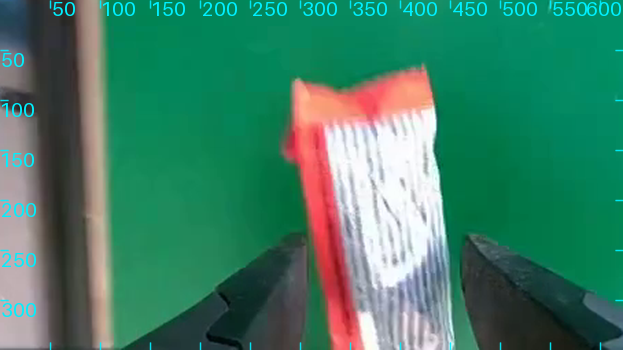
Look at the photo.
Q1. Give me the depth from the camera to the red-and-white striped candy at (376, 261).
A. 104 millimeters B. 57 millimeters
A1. A

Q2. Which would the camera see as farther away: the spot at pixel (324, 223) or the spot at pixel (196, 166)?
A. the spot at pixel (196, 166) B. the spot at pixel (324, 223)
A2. A

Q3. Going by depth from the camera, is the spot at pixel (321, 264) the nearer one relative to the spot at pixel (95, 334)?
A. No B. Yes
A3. B

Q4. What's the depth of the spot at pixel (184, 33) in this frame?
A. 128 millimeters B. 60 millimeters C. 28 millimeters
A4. A

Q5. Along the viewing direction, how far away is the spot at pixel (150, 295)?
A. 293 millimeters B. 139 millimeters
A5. B

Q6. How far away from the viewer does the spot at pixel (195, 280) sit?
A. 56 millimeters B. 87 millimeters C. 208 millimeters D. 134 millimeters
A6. D

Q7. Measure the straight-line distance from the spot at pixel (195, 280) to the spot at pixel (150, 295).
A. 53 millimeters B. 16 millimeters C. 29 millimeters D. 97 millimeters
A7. B

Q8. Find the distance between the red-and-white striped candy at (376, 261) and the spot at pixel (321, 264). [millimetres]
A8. 13 millimeters

